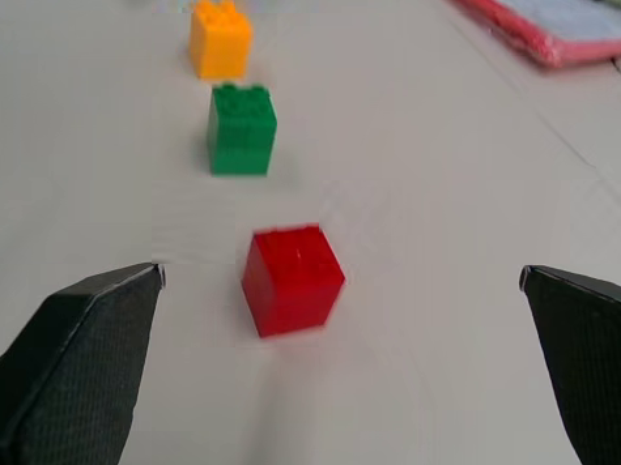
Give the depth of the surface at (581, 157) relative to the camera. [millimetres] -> It's roughly 382 millimetres from the lens.
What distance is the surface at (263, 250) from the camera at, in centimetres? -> About 20.0 centimetres from the camera.
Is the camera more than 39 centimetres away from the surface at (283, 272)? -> no
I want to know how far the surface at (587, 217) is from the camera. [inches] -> Around 13.1 inches.
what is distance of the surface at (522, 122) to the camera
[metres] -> Maybe 0.397 metres.
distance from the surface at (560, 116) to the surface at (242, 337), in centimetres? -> Close to 33.6 centimetres.
